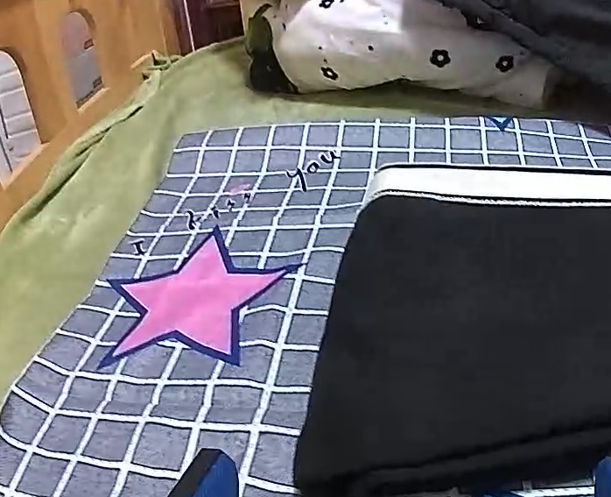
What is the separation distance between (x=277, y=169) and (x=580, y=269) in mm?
381

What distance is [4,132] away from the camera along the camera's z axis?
63.1 cm

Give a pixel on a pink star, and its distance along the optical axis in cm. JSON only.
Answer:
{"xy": [190, 301], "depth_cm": 45.5}

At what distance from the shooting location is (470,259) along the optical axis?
1.206ft

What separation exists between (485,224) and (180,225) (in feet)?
1.04

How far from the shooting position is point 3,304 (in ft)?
1.63

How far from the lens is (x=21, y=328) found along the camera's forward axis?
46.0 centimetres

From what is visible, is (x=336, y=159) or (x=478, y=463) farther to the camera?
(x=336, y=159)

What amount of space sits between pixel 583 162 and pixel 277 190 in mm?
349

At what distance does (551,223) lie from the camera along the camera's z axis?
376mm

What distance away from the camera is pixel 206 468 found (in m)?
0.10

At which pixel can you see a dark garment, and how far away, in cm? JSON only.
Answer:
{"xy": [601, 12], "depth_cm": 55.4}

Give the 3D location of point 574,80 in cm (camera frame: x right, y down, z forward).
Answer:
(36.7, -25.0, 67.0)

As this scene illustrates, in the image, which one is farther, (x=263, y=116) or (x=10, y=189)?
(x=263, y=116)

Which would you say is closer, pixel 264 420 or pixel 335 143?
pixel 264 420

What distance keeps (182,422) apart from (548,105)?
24.51 inches

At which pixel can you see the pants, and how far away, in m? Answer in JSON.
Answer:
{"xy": [540, 328], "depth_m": 0.302}

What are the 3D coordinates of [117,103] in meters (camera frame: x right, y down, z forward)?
(-0.362, -0.275, 0.954)

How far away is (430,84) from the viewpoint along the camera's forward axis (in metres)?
0.74

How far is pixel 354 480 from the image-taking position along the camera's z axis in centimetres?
26.1
